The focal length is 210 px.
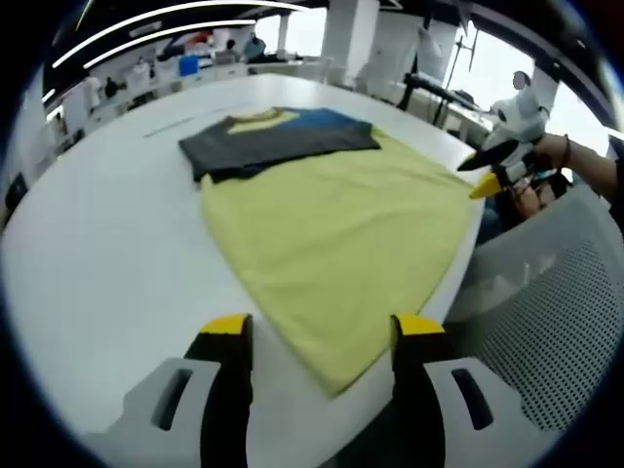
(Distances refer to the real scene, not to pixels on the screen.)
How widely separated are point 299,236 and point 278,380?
0.369 ft

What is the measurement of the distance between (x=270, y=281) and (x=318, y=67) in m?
2.692

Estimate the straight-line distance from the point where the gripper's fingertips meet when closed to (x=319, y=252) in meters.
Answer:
0.052

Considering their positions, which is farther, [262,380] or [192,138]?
[192,138]

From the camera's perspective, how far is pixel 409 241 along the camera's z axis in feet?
0.595

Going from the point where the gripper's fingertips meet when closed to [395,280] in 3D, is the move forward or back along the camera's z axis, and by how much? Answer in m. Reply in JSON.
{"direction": "forward", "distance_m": 0.028}

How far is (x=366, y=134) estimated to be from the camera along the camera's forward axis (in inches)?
13.52

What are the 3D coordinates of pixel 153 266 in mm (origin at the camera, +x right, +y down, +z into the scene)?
(-145, 30, 136)

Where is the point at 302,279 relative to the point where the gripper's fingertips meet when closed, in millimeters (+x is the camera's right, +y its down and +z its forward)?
(-10, -17, 21)

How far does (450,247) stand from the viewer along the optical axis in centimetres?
18.3

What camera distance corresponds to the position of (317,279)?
0.481 ft

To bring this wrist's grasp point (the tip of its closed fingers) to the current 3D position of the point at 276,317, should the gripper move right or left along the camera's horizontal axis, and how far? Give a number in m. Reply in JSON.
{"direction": "left", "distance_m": 0.026}

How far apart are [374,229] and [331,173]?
0.322 feet

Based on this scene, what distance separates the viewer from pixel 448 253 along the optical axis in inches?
6.99

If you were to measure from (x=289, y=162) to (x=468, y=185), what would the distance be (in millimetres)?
298

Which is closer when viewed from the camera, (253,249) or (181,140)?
(253,249)

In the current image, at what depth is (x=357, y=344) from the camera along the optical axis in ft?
0.382

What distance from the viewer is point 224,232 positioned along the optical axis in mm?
166

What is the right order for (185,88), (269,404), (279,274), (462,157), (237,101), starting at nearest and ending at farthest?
(269,404), (279,274), (462,157), (237,101), (185,88)

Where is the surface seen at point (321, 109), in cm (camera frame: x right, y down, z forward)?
(0.2, -27.7, 41.3)

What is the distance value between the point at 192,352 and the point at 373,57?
4.994 m

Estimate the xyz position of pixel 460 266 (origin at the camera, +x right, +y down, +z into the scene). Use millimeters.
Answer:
(139, 35, 170)

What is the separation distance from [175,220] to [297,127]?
254 millimetres

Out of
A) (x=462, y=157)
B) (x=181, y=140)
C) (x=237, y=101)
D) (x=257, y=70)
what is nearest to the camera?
(x=181, y=140)

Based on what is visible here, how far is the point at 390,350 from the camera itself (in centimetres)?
11.4

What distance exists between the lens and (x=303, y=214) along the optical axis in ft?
0.626
